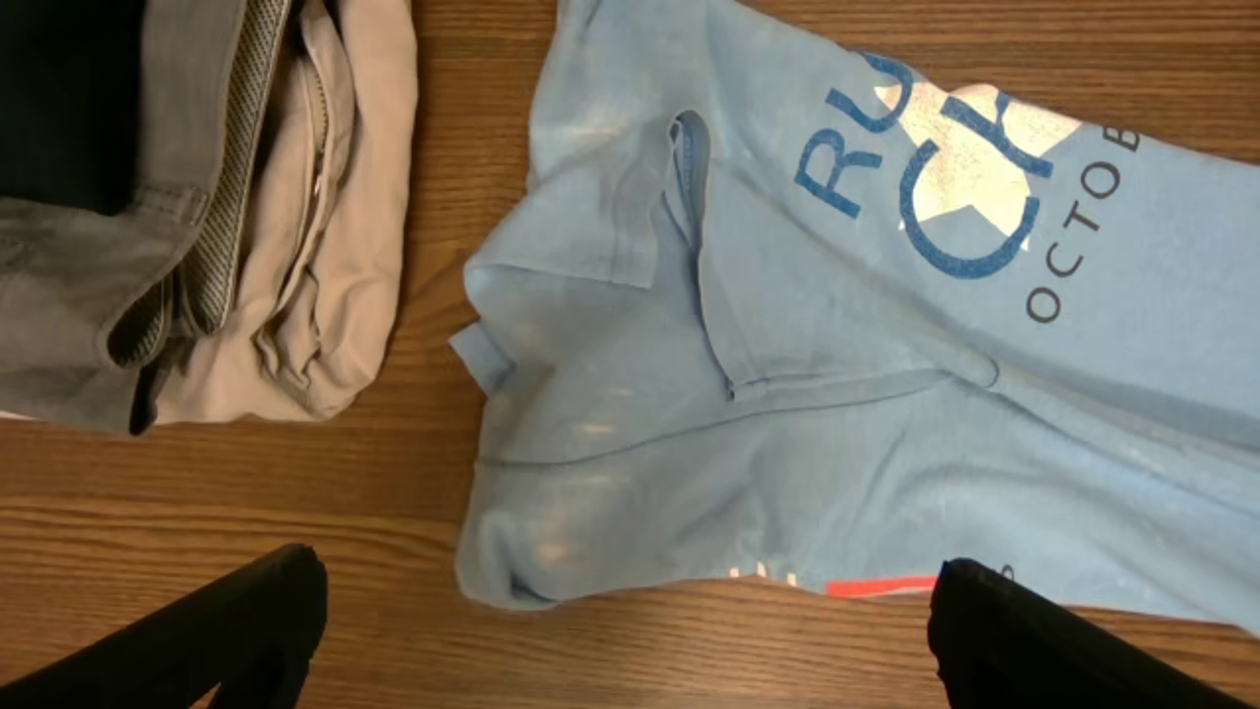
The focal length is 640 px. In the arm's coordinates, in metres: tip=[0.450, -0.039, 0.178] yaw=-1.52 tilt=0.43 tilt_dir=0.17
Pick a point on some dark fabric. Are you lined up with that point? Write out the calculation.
Dark fabric: at (67, 38)
Where the gripper would land: (651, 420)
Error right in the image ≈ -0.155 m
Error up in the image ≈ 0.113 m
Image right, in the arm's axes = (cos(yaw), sin(yaw)) = (cos(-1.52), sin(-1.52)) = (0.051, -0.999)
Image up, in the arm's axes = (-sin(yaw), cos(yaw)) = (0.999, 0.051)
Move = error right × image right + error up × image up = -0.155 × (0.051, -0.999) + 0.113 × (0.999, 0.051) = (0.105, 0.161) m
New position = tip + move = (0.450, -0.039) + (0.105, 0.161) = (0.555, 0.122) m
Length of the move = √(0.105² + 0.161²) = 0.192 m
Lined up (within 0.02 m)? 0.192 ≥ 0.02, so no
